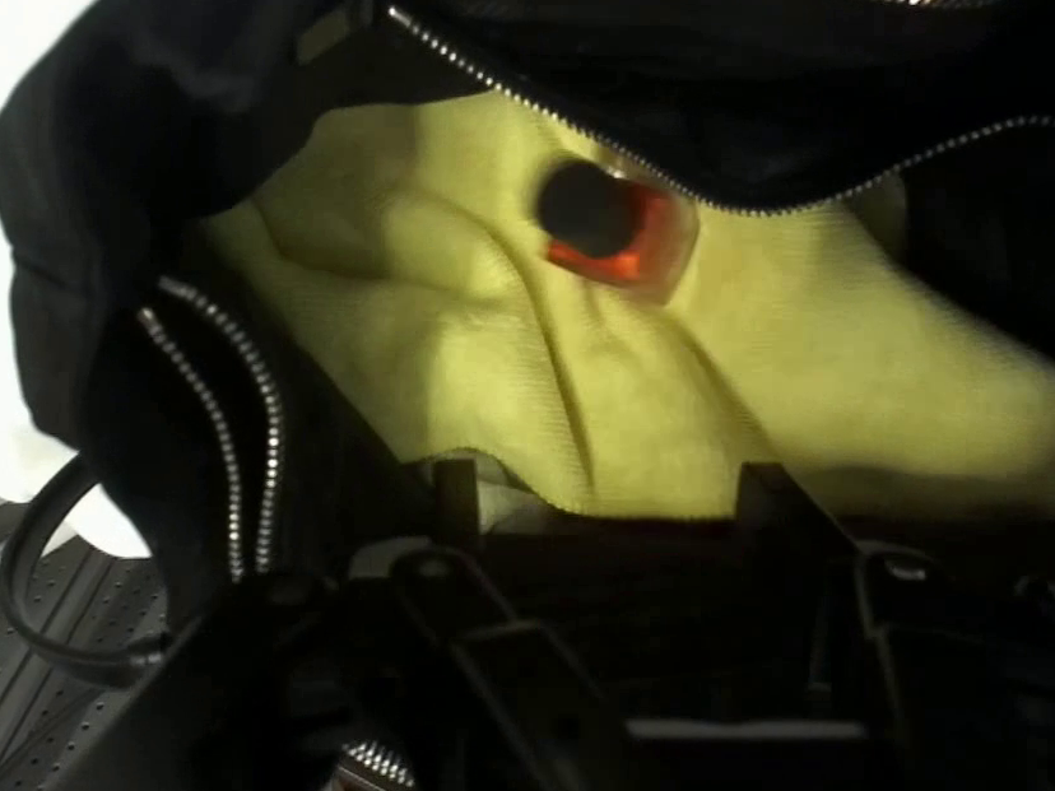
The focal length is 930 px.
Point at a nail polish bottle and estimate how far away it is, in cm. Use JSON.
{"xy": [619, 224], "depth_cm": 23.9}
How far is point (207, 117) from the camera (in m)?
0.16
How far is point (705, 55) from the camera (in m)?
0.19
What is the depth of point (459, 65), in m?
0.18
